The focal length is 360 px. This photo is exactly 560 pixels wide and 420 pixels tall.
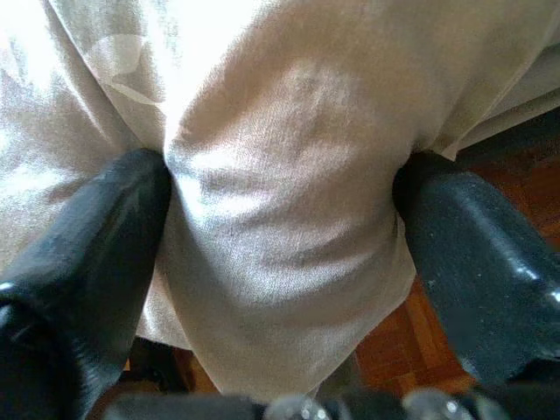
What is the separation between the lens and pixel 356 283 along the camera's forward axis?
91mm

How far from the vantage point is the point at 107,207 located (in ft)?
0.207

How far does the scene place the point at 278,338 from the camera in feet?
0.299

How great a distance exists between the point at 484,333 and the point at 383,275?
36 mm

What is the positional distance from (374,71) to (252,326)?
0.217 ft

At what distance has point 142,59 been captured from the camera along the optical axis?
0.075m

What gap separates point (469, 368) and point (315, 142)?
0.055m

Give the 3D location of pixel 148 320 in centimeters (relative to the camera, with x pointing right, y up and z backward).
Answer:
(-3.7, -3.2, -9.9)

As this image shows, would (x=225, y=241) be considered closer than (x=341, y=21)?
No

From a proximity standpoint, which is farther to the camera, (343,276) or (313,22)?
(343,276)

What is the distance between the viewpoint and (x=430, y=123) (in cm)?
7.9

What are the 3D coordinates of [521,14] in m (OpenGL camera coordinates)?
(0.051, 0.040, -0.072)

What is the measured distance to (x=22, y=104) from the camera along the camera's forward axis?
84 millimetres

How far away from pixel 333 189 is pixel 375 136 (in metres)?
0.014

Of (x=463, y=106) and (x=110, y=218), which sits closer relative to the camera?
(x=110, y=218)

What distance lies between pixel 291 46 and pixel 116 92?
0.140 feet

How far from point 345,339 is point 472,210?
2.10 inches

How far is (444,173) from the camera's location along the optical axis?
74 millimetres

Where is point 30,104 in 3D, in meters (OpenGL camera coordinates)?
(-0.059, 0.025, -0.084)

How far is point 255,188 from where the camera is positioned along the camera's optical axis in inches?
2.86

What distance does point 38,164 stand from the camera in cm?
8.8
